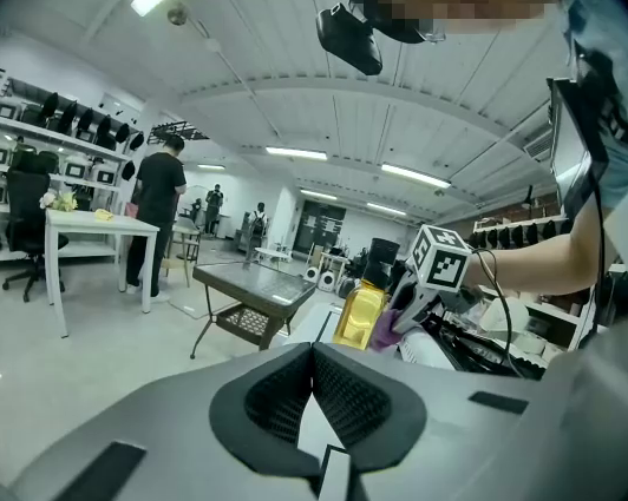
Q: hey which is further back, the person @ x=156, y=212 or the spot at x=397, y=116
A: the spot at x=397, y=116
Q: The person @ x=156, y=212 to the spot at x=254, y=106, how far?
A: 2.53 meters
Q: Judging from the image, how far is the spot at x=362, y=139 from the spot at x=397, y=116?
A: 0.91 meters
